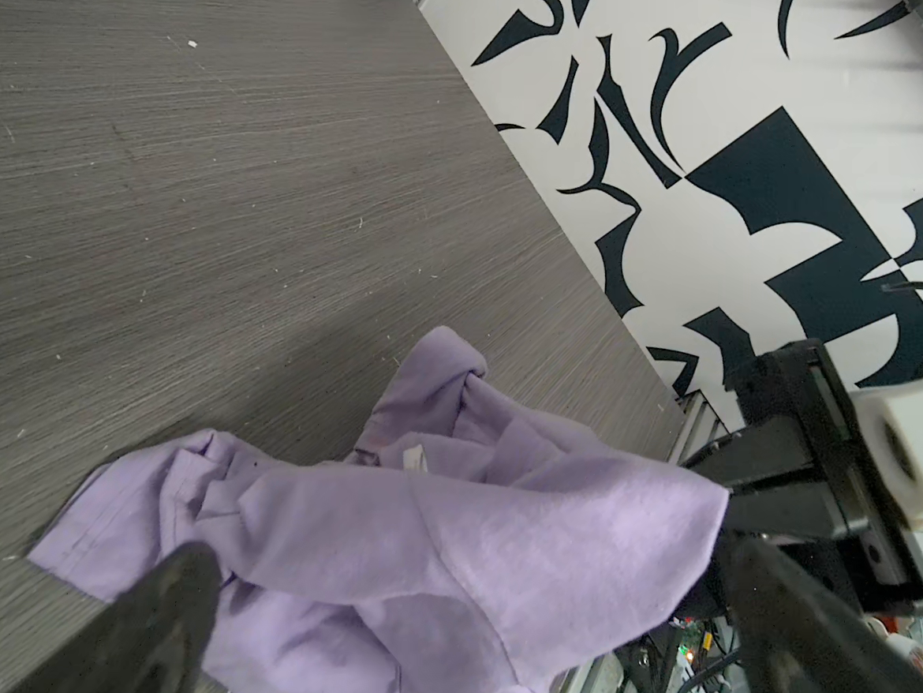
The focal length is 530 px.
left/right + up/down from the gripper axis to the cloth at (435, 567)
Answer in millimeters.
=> Move the gripper 11 mm left and 112 mm down.
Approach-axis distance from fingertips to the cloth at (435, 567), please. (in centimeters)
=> Still 8.3 cm.
